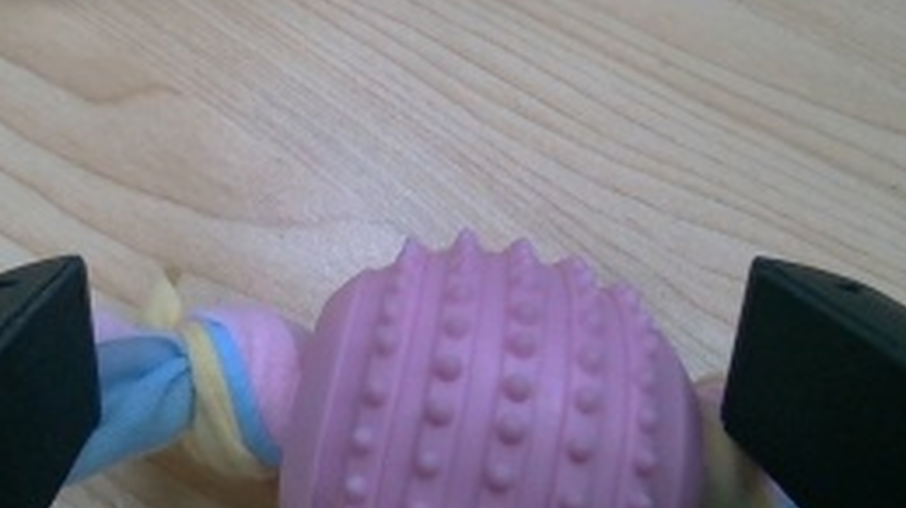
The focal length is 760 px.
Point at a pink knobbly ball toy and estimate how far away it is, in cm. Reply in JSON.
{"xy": [491, 457], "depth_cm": 7.8}
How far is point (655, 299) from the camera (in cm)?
14.6
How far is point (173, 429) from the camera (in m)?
0.094
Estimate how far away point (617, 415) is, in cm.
7.9
